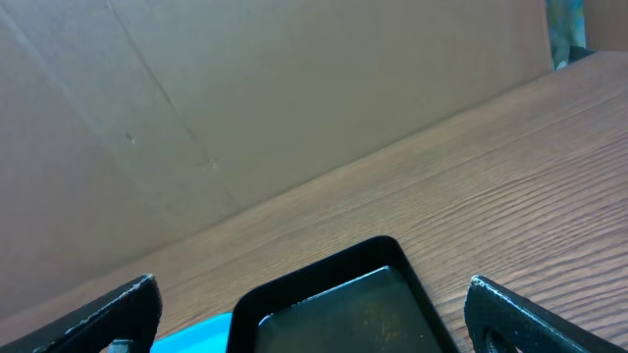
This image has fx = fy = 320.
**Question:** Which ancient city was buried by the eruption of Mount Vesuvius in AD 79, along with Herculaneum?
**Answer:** Pompeii was buried by the eruption along with Herculaneum.

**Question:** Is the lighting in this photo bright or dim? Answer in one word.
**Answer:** Dim

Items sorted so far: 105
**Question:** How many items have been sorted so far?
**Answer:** So far, 105 items have been sorted.

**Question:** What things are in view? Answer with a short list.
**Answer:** Wood-grain surface, plain brown panel, black-rimmed tray or container, bright blue object, dark gripper fingers

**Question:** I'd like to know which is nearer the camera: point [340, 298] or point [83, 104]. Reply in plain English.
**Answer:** Looking at point [340, 298] and point [83, 104], the camera sits closer to point [340, 298].

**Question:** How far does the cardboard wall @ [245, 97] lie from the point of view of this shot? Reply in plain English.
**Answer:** The cardboard wall @ [245, 97] lies at roughly 565 millimeters from the camera.

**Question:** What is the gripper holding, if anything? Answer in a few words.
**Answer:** Nothing that can be seen

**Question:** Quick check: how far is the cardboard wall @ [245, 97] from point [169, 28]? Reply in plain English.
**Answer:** The real-world distance between the cardboard wall @ [245, 97] and point [169, 28] is approximately 160 millimeters.

